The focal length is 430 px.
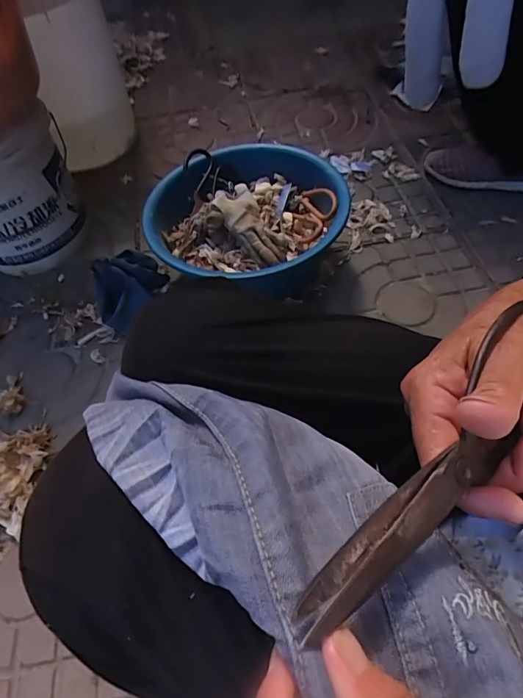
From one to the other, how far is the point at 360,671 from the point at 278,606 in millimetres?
31

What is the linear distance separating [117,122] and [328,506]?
3.349 feet

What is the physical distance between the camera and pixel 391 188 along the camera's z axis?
82.4 centimetres

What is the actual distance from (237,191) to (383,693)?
0.776 metres

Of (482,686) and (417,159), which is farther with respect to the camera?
(417,159)

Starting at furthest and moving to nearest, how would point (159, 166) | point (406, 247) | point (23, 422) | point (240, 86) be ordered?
point (240, 86)
point (159, 166)
point (406, 247)
point (23, 422)

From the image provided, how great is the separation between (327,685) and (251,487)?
7.0 centimetres

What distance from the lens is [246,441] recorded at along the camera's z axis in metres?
0.197

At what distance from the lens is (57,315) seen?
77.6cm

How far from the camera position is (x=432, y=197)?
2.629 ft

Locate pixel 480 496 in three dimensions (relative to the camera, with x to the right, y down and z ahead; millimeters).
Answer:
(98, 66, 192)

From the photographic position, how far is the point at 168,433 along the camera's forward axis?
210 mm

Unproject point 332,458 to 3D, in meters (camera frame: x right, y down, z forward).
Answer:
(0.036, 0.057, 0.221)

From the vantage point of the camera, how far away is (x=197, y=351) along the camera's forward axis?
0.269 metres

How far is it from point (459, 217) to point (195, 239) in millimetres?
472

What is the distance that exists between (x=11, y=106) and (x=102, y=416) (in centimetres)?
62.2

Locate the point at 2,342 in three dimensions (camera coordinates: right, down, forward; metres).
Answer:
(-0.457, -0.011, 0.758)

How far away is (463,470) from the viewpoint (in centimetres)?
18.4

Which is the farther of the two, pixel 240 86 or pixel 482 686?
pixel 240 86

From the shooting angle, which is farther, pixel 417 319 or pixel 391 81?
pixel 391 81

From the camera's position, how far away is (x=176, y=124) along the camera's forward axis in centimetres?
102.8

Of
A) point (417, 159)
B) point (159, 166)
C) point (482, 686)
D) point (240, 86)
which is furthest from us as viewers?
point (240, 86)

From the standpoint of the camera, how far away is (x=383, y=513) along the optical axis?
16.5 centimetres
